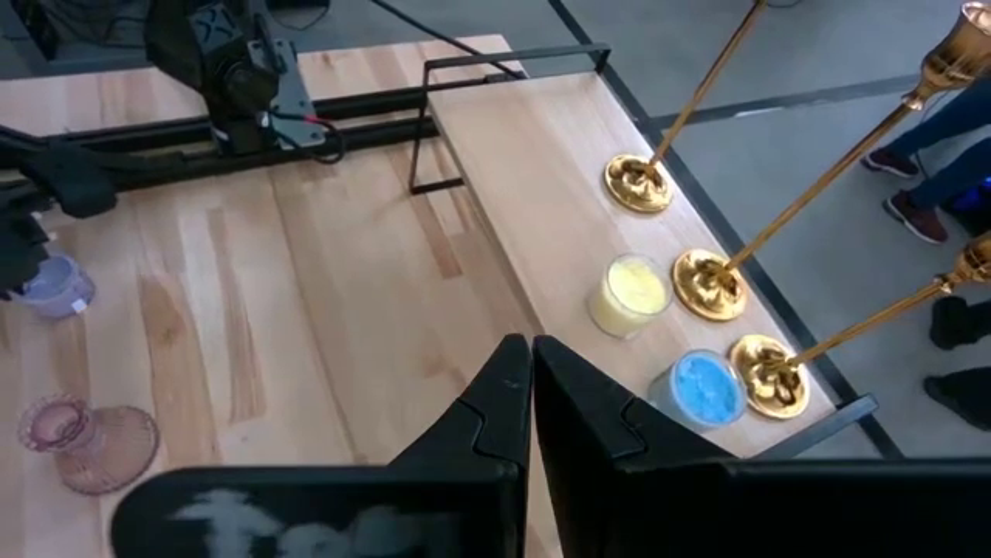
How wide do my fingers need to spread to hold the yellow candle? In millimeters, please. No need to be exact. 63
